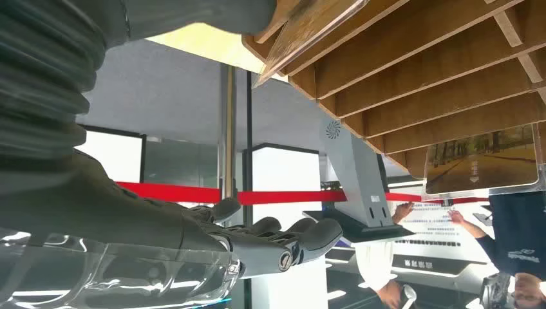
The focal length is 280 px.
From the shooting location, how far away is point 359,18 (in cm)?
12.1

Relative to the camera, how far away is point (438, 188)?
0.518ft

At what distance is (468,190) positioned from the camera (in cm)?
14.4
